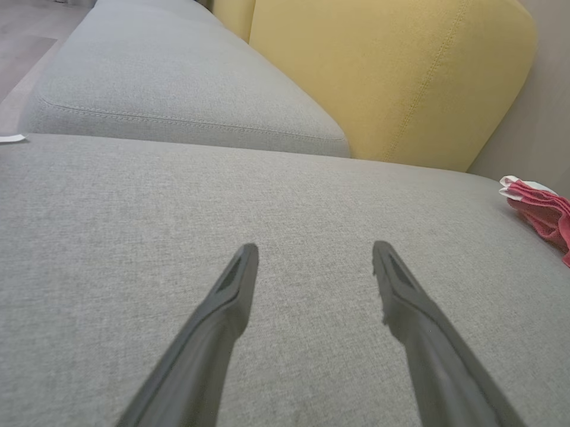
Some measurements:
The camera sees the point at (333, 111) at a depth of seventy-four centimetres.
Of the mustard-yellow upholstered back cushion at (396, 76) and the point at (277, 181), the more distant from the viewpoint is the mustard-yellow upholstered back cushion at (396, 76).
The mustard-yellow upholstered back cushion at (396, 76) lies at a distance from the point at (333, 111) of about twenty centimetres.
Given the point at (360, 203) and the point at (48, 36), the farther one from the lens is the point at (48, 36).
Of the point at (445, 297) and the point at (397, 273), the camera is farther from the point at (445, 297).
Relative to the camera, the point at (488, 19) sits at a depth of forty-seven centimetres.
